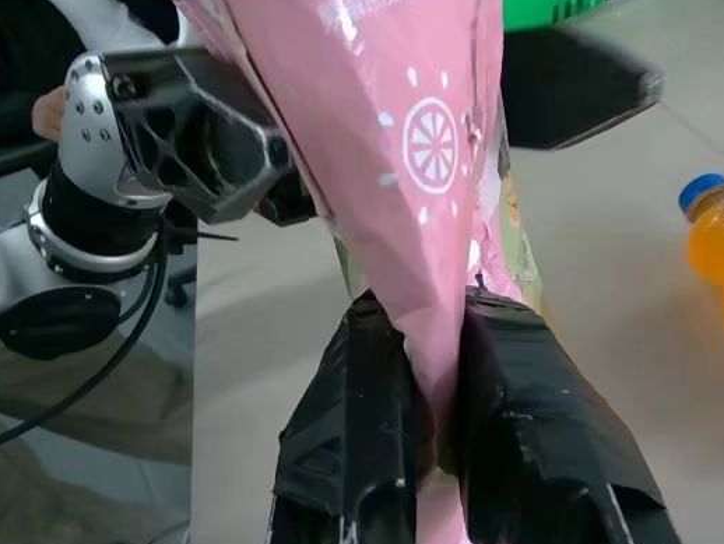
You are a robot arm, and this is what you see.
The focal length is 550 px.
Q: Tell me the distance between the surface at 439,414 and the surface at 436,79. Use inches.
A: 1.6 in
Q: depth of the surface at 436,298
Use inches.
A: 2.5 in
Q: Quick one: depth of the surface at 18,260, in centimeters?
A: 28.8 cm
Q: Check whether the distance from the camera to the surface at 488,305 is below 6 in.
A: yep
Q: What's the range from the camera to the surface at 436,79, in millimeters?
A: 62 mm
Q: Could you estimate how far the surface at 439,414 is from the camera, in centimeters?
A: 7.0 cm
